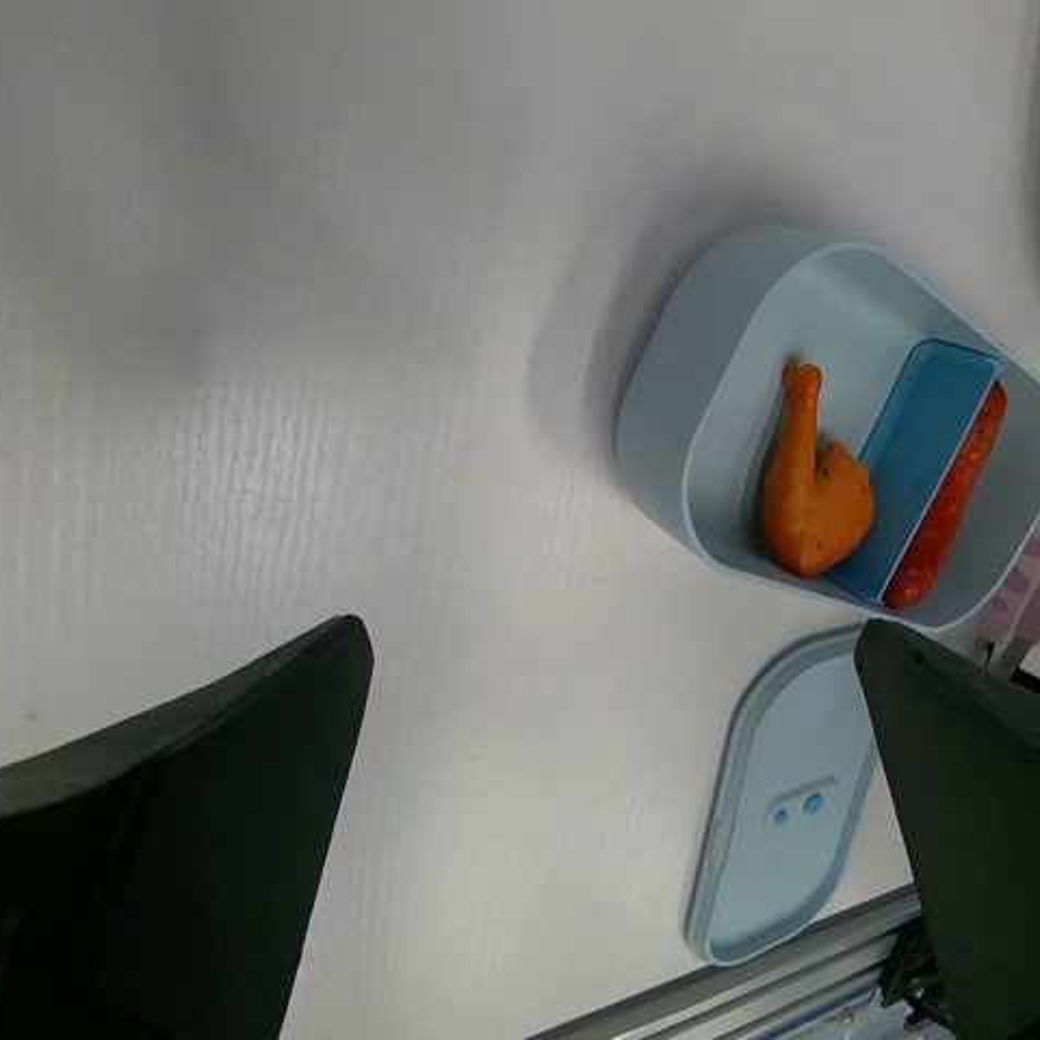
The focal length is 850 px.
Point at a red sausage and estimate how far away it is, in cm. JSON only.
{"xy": [932, 547], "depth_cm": 31.8}
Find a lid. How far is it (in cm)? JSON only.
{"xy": [802, 748], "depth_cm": 38.2}
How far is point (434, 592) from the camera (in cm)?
24.7
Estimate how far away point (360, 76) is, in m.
0.182
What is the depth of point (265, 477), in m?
0.206
